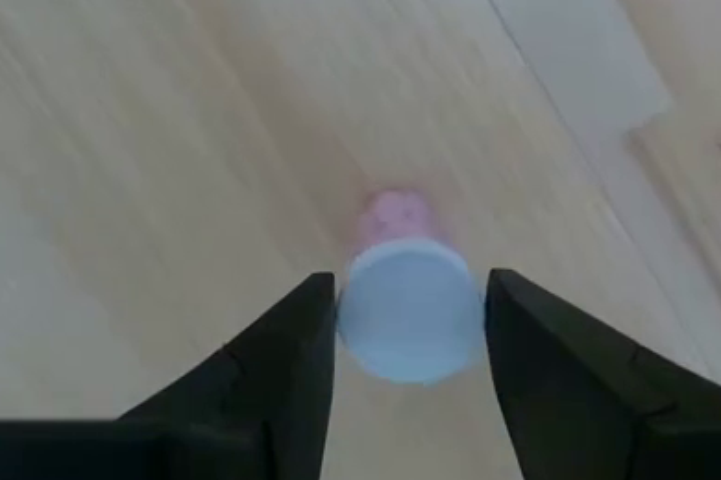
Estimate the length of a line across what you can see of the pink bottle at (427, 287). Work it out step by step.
True size ≈ 2.3 cm
Endpoints: (346, 282), (477, 291)
Size in the image = √((477 − 346)² + (291 − 282)²) = 131 px
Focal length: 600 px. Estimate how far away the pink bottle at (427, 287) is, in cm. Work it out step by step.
Distance from the camera = focal length × true size / size in the image = 600 × 2.3 / 131 = 10.5 cm
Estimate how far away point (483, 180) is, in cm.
16.6
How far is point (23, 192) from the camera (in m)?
0.17
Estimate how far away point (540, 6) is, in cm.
19.9
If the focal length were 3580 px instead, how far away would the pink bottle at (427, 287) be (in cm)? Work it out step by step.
Distance from the camera = focal length × true size / size in the image = 3580 × 2.3 / 131 = 62.9 cm
